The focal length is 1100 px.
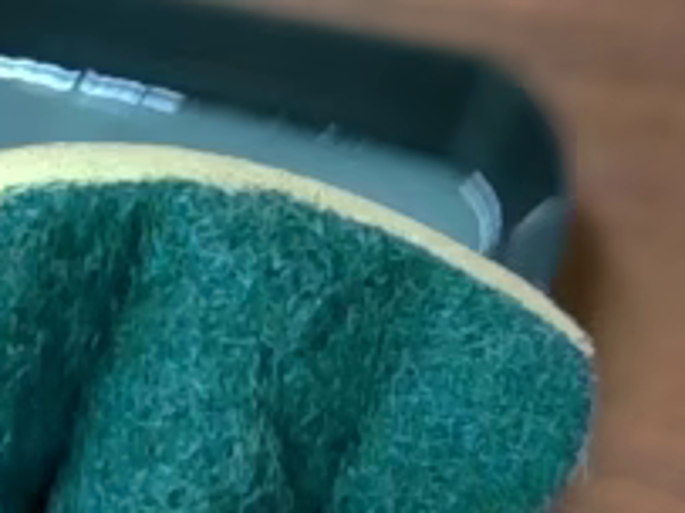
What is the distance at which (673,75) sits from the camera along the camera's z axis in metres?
0.265

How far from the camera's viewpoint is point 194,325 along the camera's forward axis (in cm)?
7.9

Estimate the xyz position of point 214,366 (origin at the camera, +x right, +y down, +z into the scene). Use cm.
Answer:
(-0.9, 0.8, 7.8)

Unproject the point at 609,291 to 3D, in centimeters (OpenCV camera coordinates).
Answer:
(5.6, 0.8, 25.1)

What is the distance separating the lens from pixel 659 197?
10.12 inches

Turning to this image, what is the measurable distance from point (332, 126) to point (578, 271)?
0.062m

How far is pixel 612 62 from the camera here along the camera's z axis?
0.266 metres

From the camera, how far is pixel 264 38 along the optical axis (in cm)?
23.1

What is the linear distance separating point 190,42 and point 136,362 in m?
0.169

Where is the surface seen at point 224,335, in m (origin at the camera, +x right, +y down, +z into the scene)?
(-0.009, 0.006, 0.079)

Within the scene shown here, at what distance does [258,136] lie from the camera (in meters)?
0.255

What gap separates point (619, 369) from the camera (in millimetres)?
246

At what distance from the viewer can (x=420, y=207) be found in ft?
0.824

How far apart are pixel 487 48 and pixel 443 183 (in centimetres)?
3.6

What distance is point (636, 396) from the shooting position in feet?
0.803
